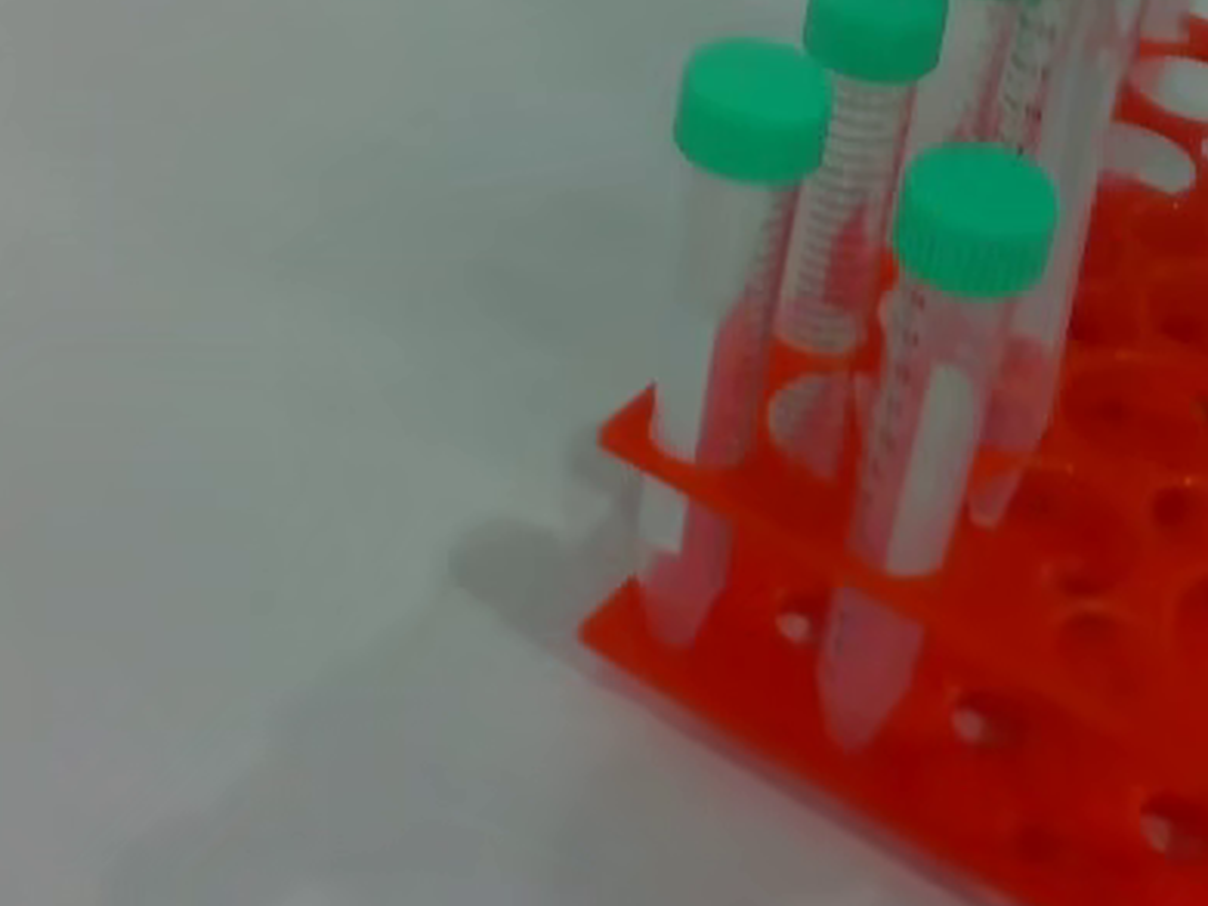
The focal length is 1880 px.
Query: Let me know the depth of the test tube at pixel (752, 97). Answer in mm.
Result: 248
Query: How wide is the green cap at pixel (977, 208) from the gripper's point of view in mm?
Result: 20
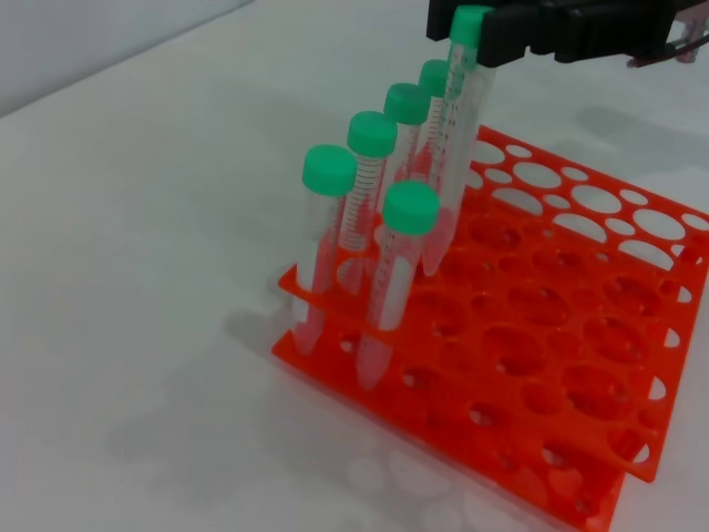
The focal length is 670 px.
Query: Let me know the depth of the green cap at pixel (410, 213). Answer in mm.
Result: 244
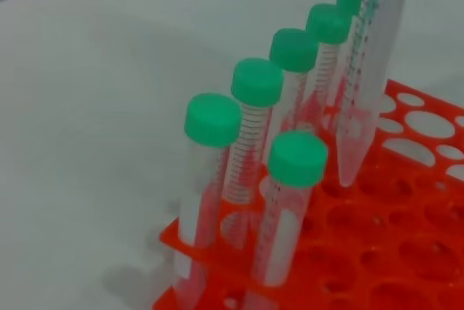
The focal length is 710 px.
Query: Let me know the depth of the test tube at pixel (213, 115). Answer in mm.
Result: 260
